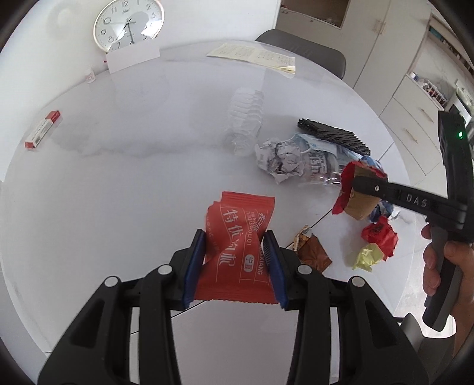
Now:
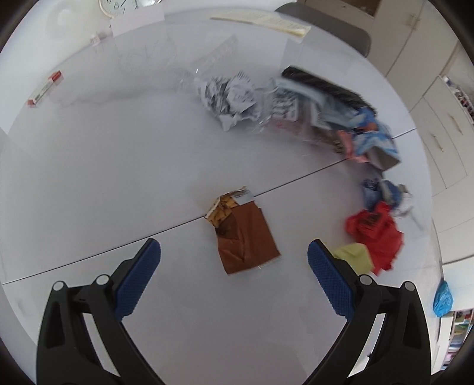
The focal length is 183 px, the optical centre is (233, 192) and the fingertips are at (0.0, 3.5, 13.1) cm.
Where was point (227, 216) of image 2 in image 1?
[301, 246]
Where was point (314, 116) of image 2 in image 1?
[336, 167]
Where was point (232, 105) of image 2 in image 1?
[285, 166]
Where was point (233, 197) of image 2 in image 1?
[304, 234]
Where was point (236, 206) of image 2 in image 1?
[308, 239]
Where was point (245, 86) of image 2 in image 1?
[296, 153]
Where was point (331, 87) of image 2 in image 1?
[337, 136]
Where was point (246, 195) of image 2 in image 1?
[309, 231]
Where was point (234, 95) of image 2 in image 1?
[288, 160]
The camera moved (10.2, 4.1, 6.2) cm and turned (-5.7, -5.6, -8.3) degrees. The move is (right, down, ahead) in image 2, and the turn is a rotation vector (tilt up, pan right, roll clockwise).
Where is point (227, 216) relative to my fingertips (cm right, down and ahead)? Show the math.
Match in image 1: (301, 246)
Lens distortion: too large to triangulate
Depth ≈ 13.9 cm
Right of the camera = (x - centre x) * depth / focal length = (227 - 233) * 13.9 / 183 = -0.5 cm
Down from the camera = (y - centre y) * depth / focal length = (216 - 192) * 13.9 / 183 = 1.8 cm
From the fingertips = (right, down, depth) - fingertips = (-0.5, 1.8, 13.9) - (0.0, 3.5, 13.1) = (-0.5, -1.7, 0.8) cm
Would the fingertips close on that exact spot? maybe
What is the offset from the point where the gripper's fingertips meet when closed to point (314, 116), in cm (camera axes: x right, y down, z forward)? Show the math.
Match in image 1: (336, 167)
Lens distortion: too large to triangulate
Depth ≈ 16.1 cm
Right of the camera ≈ 8.2 cm
Down from the camera ≈ -7.8 cm
From the fingertips = (right, down, depth) - fingertips = (8.2, -7.8, 16.1) - (0.0, 3.5, 13.1) = (8.2, -11.3, 3.0) cm
Would the fingertips close on that exact spot? no
